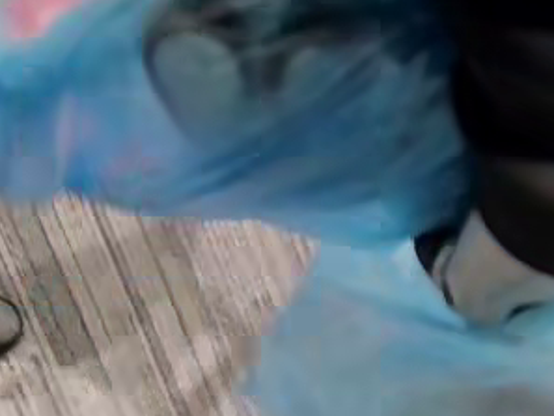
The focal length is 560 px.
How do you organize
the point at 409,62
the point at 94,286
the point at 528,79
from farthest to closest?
the point at 94,286
the point at 409,62
the point at 528,79

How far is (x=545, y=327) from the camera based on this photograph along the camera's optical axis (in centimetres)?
11.1

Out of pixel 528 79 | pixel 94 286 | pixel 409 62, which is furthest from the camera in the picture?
pixel 94 286

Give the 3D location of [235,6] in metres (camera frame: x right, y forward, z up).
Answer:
(-0.005, 0.082, 0.027)

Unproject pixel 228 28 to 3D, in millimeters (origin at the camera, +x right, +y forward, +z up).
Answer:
(-6, 83, 24)

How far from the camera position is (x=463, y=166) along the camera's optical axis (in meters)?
0.08

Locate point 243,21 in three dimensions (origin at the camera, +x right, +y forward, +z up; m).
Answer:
(-0.004, 0.082, 0.025)

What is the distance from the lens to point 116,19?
83 millimetres

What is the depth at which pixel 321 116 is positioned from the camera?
0.279ft

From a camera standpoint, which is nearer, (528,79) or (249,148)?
(528,79)

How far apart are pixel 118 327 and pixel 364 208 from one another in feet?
1.84

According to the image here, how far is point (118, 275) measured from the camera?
0.62 meters

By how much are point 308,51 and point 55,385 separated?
23.22 inches

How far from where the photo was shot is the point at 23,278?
0.60 m

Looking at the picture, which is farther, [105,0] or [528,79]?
[105,0]

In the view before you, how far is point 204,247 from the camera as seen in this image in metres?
0.65

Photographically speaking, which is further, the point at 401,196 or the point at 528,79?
the point at 401,196

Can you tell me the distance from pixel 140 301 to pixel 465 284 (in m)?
0.57

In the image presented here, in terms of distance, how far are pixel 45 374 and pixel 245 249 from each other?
0.751 ft

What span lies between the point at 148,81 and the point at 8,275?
56.7cm

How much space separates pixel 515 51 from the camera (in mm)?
53

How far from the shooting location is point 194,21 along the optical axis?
0.266 feet

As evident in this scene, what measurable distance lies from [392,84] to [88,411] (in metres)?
0.60
